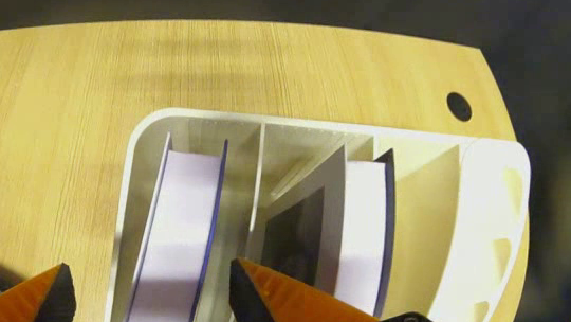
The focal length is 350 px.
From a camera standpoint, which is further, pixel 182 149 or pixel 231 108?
pixel 231 108

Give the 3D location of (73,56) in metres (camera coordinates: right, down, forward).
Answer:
(-0.299, -0.175, 0.399)

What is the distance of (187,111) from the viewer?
0.211 metres

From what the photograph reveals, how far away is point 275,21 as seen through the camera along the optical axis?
0.486 m

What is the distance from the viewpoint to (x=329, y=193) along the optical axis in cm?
18.9

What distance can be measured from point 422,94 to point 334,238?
42.4cm

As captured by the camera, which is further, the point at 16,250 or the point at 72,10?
the point at 72,10

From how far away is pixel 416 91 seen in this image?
0.508 metres

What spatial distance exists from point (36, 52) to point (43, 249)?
344 millimetres

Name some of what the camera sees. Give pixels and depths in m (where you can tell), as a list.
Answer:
- tabletop [8, 101]: 0.352 m
- bookshelf [500, 207]

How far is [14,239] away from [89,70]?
28.7 centimetres

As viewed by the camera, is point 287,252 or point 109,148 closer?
point 287,252

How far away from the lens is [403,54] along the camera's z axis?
531mm

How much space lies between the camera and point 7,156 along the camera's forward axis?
1.077 feet

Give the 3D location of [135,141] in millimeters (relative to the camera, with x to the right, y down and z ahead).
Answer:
(-96, -14, 203)

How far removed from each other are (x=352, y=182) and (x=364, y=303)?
68 millimetres

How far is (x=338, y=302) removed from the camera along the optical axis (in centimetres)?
11.8

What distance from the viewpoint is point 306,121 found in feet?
0.757
